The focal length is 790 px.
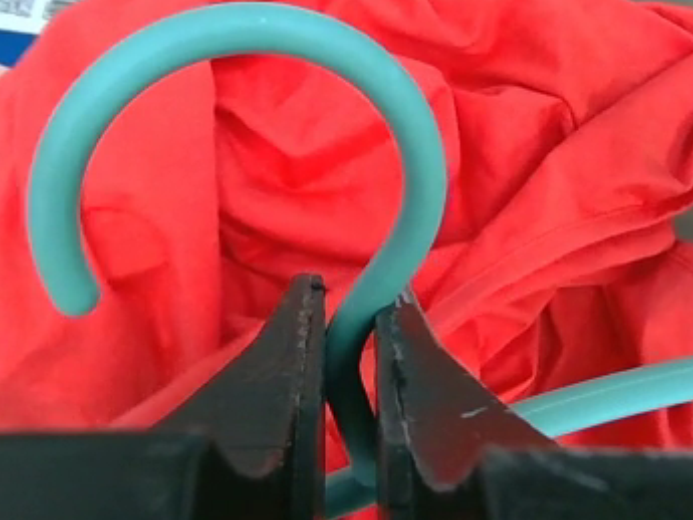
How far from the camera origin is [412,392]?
0.302ft

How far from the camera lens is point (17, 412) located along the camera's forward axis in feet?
0.95

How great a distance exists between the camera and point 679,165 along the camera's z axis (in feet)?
1.05

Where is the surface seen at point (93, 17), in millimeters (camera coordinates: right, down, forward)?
(-96, -92, 289)

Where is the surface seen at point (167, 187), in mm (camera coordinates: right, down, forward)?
(-62, -25, 271)

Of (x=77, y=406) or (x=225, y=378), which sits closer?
(x=225, y=378)

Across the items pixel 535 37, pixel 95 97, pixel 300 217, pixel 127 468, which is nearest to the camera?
pixel 127 468

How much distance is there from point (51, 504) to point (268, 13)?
0.07 meters

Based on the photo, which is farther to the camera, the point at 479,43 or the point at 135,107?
the point at 479,43

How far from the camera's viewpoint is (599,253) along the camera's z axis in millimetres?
321

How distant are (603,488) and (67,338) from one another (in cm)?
26.7

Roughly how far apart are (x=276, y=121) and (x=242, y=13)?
20.2cm

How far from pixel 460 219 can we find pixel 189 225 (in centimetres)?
11.4

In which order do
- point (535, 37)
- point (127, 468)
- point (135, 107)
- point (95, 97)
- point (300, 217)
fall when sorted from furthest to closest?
point (535, 37)
point (300, 217)
point (135, 107)
point (95, 97)
point (127, 468)

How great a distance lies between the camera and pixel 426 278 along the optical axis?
0.981 feet

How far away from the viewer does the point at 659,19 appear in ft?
1.14

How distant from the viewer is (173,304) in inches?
11.18

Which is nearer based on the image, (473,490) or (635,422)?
(473,490)

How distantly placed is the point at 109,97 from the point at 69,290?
3.0 cm

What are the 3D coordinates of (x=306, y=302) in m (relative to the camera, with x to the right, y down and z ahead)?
(-0.007, 0.007, 0.130)

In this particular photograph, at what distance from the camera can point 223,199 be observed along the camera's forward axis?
0.29 m

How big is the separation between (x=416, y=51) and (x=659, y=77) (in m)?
0.10

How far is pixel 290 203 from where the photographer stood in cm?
30.0
